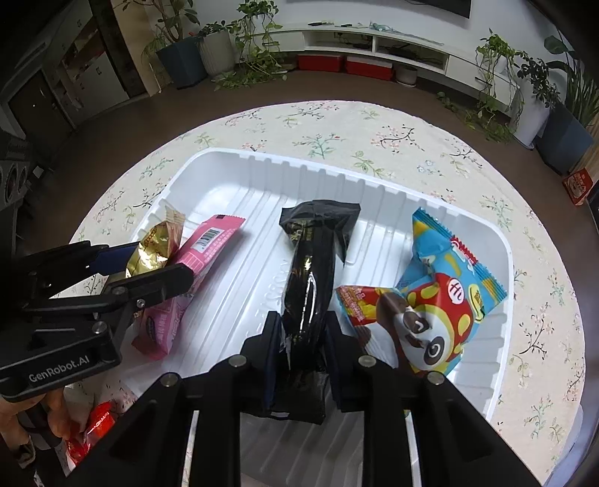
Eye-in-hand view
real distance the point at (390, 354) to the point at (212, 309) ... 4.2 inches.
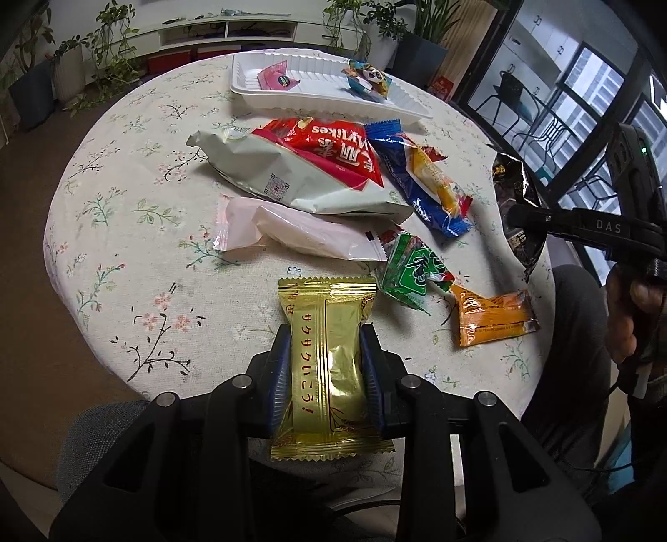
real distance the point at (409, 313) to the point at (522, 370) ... 4.8 inches.
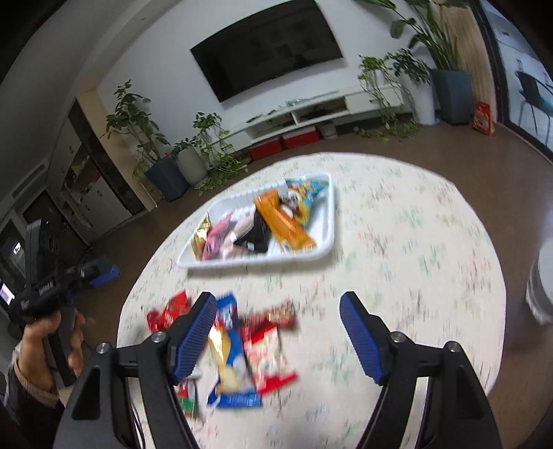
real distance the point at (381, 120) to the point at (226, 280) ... 83.4 inches.
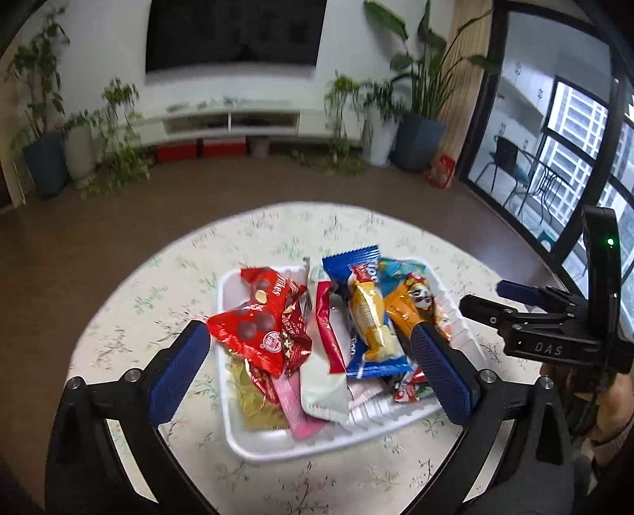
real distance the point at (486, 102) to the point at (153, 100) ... 123.2 inches.
